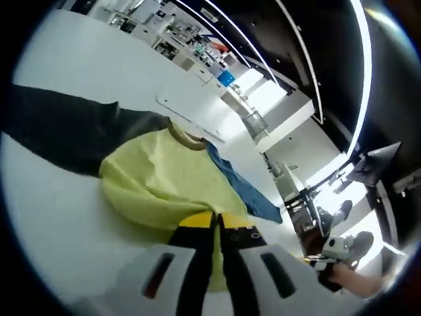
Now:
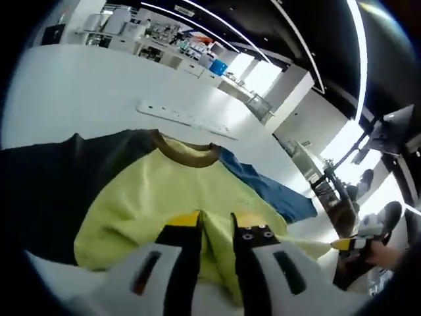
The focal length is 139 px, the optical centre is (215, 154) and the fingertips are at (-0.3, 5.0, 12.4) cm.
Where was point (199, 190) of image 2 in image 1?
[188, 164]
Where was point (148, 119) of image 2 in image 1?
[163, 109]
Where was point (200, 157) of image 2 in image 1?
[193, 143]
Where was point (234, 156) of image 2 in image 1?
[217, 151]
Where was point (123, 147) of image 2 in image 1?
[146, 121]
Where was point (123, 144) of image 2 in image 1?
[146, 119]
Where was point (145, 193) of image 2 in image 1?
[157, 151]
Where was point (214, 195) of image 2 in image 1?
[197, 169]
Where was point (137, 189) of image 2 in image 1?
[152, 146]
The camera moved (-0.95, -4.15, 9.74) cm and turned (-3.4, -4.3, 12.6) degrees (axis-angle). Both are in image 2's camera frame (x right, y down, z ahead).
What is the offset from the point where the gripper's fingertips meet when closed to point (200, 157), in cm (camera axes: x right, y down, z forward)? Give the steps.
Match in image 1: (193, 143)
Lens distortion: small
Without the rotation = (193, 143) rotated by (3.4, 4.3, -12.6) degrees = (201, 139)
Parallax in y = 139 - 157 = -18 px
Pixels from centre = 139 - 154 = -15 px
Depth = (focal length * move down - pixels from centre * move ahead) / parallax = (139 * (-4.15) - (-15) * 9.74) / (-18) = (-576.85 - (-146.1)) / (-18) = -430.75 / (-18) = 23.9 cm
Right of the camera = (x - centre x) * depth / focal length = (200 - 215) * 23.9 / 139 = -2.6 cm
Down from the camera = (y - centre y) * depth / focal length = (157 - 154) * 23.9 / 139 = 0.5 cm
Offset = (right, down, depth) - fingertips = (-2.6, 0.5, 23.9) - (-0.3, 5.0, 12.4) = (-2.3, -4.5, 11.5) cm
Would closing now pinch that exact spot? no
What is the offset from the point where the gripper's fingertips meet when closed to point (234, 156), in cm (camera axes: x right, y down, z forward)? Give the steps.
Match in image 1: (217, 151)
Lens distortion: small
Without the rotation = (217, 151) rotated by (3.4, 4.3, -12.6) degrees = (226, 141)
Parallax in y = 141 - 156 = -15 px
Pixels from centre = 141 - 154 = -13 px
Depth = (focal length * move down - pixels from centre * move ahead) / parallax = (139 * (-4.15) - (-13) * 9.74) / (-15) = (-576.85 - (-126.62)) / (-15) = -450.23 / (-15) = 30.0 cm
Right of the camera = (x - centre x) * depth / focal length = (234 - 215) * 30.0 / 139 = 4.1 cm
Down from the camera = (y - centre y) * depth / focal length = (156 - 154) * 30.0 / 139 = 0.4 cm
Offset = (right, down, depth) - fingertips = (4.1, 0.4, 30.0) - (-0.3, 5.0, 12.4) = (4.4, -4.6, 17.6) cm
Would closing now pinch that exact spot? no
